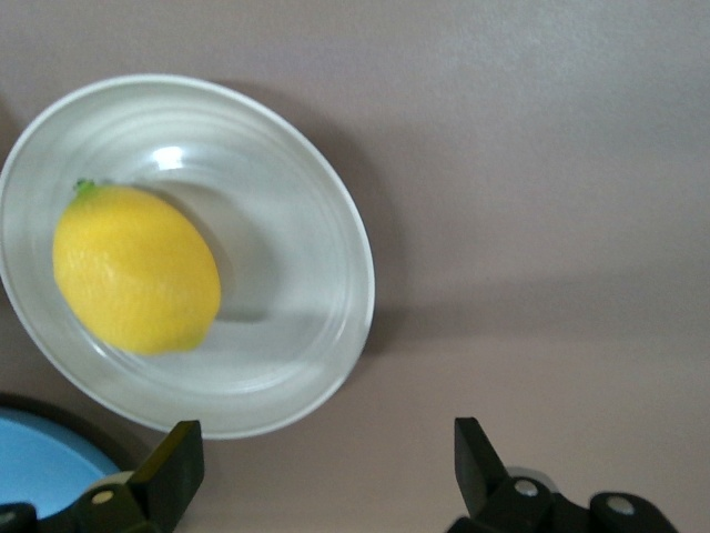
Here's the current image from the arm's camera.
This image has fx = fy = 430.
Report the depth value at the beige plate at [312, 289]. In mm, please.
237 mm.

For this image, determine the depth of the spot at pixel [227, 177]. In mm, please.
222 mm.

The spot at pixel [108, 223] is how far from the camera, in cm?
19.0 cm.

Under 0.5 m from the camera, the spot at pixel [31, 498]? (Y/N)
Y.

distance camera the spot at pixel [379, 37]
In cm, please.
20.0 cm.

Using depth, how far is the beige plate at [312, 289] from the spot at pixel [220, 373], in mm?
85 mm.

